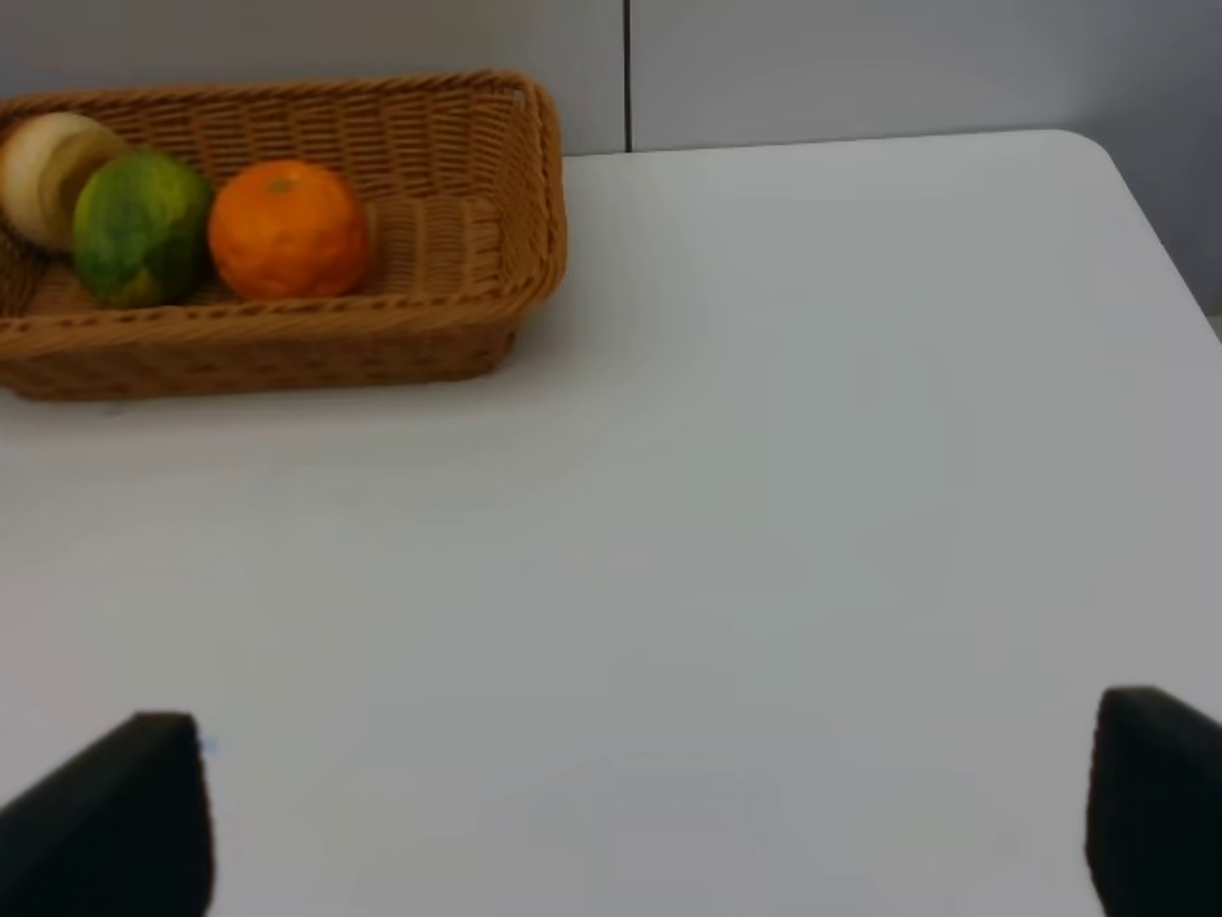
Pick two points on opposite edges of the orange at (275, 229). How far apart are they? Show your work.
Actual span: about 7.1 cm
Opposite edges: (208, 231), (365, 227)
Span in pixels = sqrt((365 - 208)^2 + (231 - 227)^2) = 157 px
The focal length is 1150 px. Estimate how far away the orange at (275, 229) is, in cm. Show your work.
Depth = focal length * actual span / span in pixels = 1150 * 7.1 / 157 = 52.0 cm
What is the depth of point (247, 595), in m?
0.47
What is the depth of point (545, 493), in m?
0.50
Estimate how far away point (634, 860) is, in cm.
38.6
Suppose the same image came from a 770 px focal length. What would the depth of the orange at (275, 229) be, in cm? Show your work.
Depth = focal length * actual span / span in pixels = 770 * 7.1 / 157 = 34.8 cm
